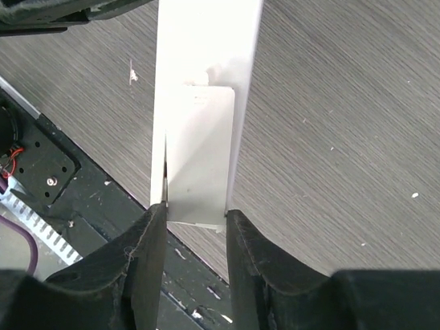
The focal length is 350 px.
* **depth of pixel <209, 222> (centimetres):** 15.0
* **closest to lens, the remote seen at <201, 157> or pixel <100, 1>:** pixel <100, 1>
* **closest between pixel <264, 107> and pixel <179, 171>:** pixel <179, 171>
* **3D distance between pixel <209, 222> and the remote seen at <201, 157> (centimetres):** 3.0
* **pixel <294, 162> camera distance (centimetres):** 32.1
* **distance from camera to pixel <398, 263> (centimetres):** 32.2
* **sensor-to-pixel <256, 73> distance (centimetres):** 31.0
